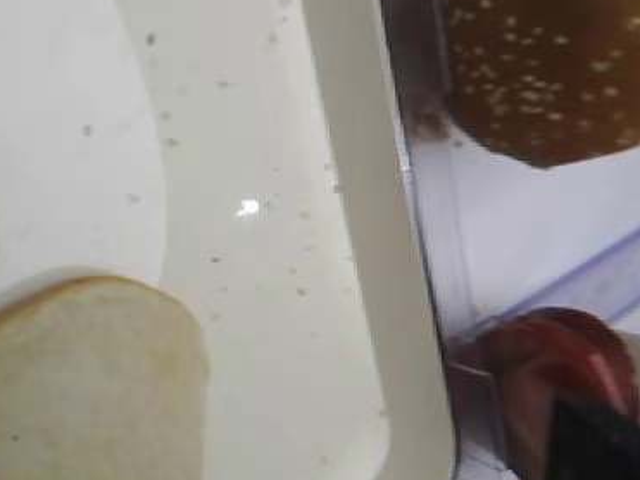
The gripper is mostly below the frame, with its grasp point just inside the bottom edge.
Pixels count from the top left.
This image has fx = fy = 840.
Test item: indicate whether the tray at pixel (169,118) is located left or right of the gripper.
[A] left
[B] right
A
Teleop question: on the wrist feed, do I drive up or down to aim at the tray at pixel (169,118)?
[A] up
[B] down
A
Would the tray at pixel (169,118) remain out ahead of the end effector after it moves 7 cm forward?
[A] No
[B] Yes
B
